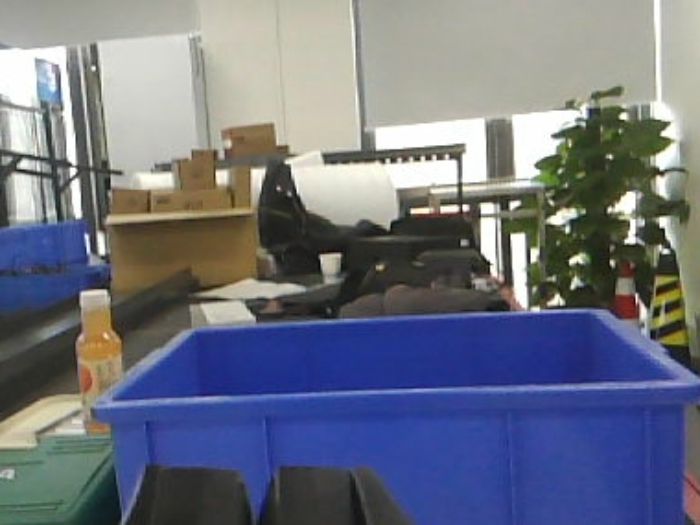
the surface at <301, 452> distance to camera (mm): 728
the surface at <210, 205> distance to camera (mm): 2801
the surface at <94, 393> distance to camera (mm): 1220
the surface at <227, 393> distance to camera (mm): 1049
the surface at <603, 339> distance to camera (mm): 961
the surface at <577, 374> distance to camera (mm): 1017
